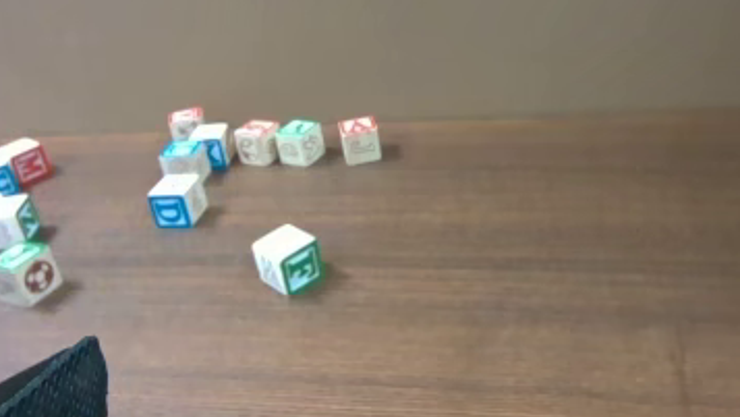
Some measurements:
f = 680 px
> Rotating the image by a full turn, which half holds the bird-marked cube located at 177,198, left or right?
Left.
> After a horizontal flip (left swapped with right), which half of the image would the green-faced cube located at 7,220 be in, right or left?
Right.
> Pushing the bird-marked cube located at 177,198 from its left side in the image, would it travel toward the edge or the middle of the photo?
The middle.
